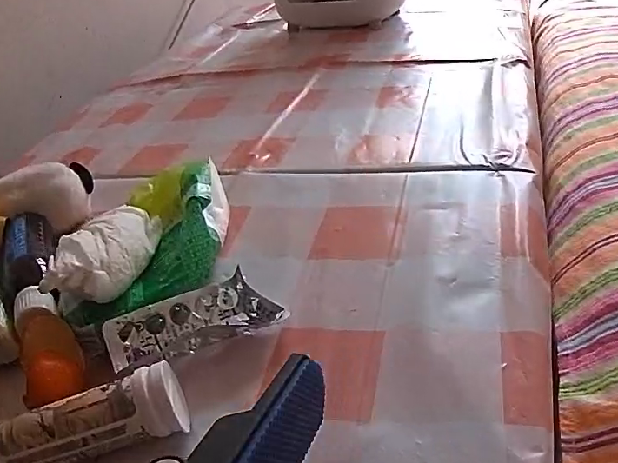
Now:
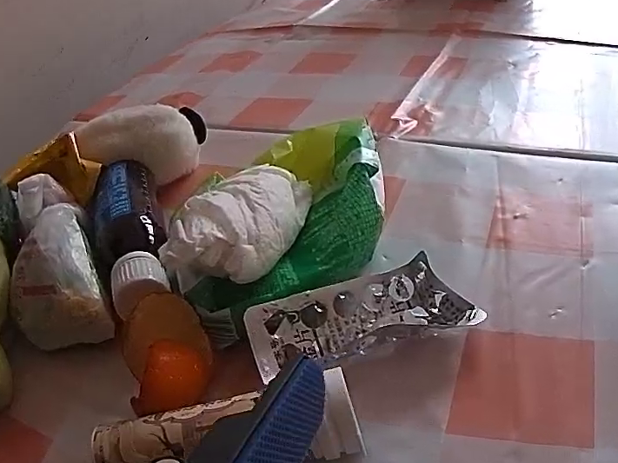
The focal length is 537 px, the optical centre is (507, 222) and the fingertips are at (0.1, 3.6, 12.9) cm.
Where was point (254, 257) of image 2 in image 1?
[107, 280]
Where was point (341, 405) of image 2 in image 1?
[159, 391]
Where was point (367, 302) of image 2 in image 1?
[198, 311]
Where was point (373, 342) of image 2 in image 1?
[200, 343]
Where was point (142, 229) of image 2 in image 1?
[37, 268]
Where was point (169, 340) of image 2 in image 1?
[49, 351]
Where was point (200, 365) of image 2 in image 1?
[72, 368]
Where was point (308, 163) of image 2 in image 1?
[161, 201]
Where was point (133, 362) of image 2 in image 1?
[26, 372]
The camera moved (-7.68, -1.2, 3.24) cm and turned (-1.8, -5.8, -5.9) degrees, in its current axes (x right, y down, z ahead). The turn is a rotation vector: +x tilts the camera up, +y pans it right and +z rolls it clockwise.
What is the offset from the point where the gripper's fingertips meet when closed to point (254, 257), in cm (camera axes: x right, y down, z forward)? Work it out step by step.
In image 1: (107, 280)
Lens distortion: too large to triangulate
Depth by eye: about 19.8 cm
Right of the camera: about -10.2 cm
Down from the camera: about 1.4 cm
From the fingertips = (right, down, depth) - fingertips = (-10.2, 1.4, 19.8) - (0.1, 3.6, 12.9) = (-10.3, -2.2, 6.9) cm
Is that point where the fingertips would close? no
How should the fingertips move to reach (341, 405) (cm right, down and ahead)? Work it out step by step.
In image 1: (159, 391)
Lens distortion: too large to triangulate
Depth by eye: about 16.5 cm
Right of the camera: about -5.5 cm
Down from the camera: about 6.1 cm
From the fingertips = (right, down, depth) - fingertips = (-5.5, 6.1, 16.5) - (0.1, 3.6, 12.9) = (-5.6, 2.5, 3.6) cm
Is that point where the fingertips would close? no
